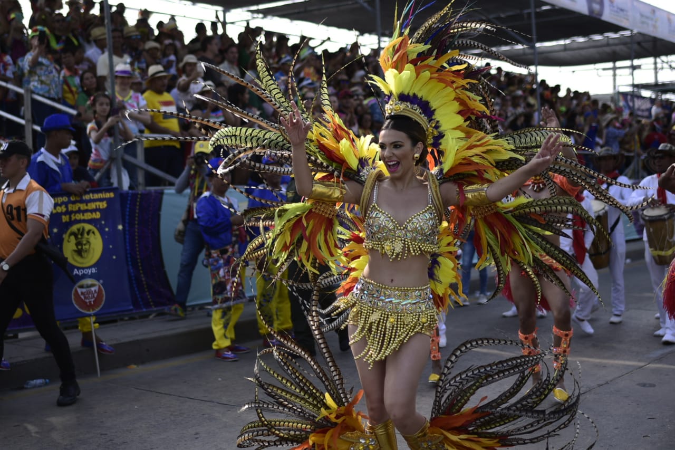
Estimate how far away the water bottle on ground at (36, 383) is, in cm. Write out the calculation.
Edges: (23, 385), (49, 380)
Physical size ≈ 24.0 cm
Apparent size = √((49 − 23)² + (385 − 380)²) = 26 px
Focal length ≈ 750 px
Distance from the camera = focal length × physical size ÷ apparent size = 750 × 24.0 ÷ 26 = 692.3 cm
